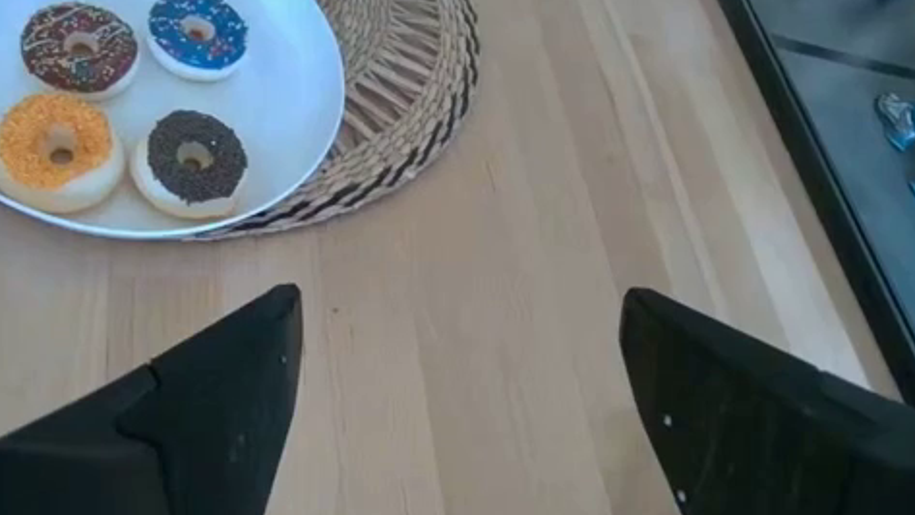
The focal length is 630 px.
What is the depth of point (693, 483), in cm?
8.7
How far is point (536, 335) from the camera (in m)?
0.347
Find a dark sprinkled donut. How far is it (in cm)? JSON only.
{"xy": [198, 182], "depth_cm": 27.2}
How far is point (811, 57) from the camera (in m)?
2.748
